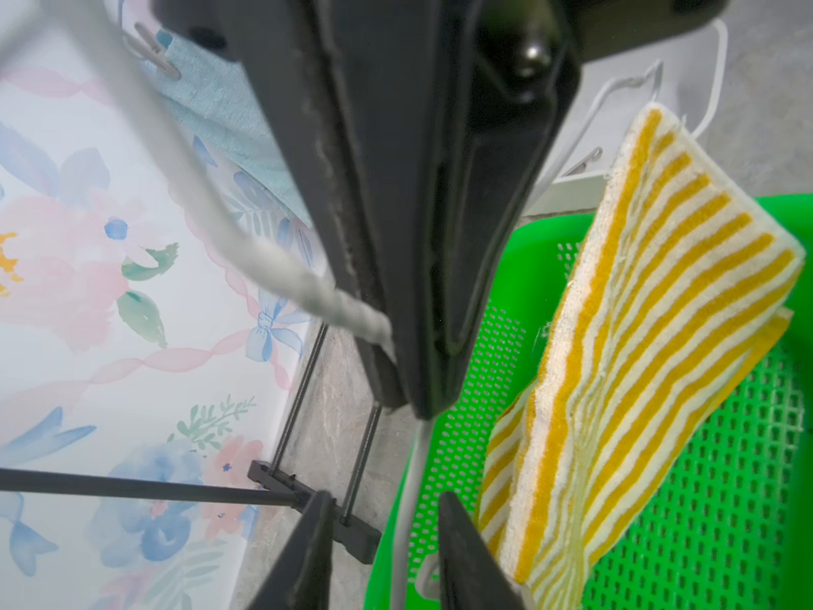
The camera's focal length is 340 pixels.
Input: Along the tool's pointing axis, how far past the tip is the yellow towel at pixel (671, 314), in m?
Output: 0.094
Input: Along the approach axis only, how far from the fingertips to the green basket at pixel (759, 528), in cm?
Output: 7.1
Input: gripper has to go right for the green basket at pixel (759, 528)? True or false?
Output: true
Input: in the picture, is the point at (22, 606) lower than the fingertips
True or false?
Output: true
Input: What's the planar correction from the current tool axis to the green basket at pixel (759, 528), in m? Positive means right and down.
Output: 0.232, 0.123
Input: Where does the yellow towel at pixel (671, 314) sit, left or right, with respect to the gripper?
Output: right
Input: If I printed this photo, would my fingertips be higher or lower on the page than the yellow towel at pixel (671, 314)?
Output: lower
